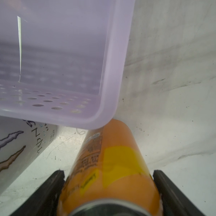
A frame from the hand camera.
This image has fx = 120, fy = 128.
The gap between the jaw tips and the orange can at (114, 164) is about 1.1 inches.
